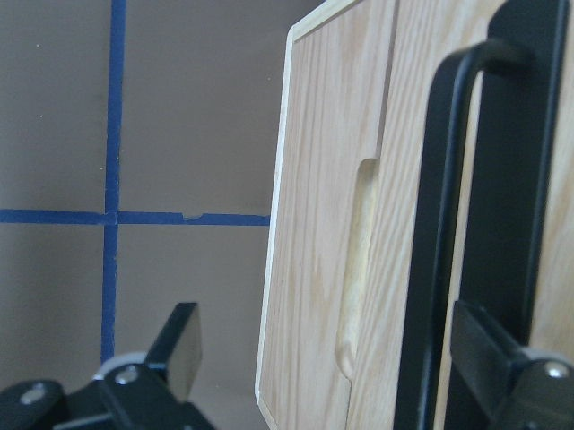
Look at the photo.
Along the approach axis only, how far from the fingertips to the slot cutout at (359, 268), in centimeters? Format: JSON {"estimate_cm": 7.4}
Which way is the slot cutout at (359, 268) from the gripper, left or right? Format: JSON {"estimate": "right"}
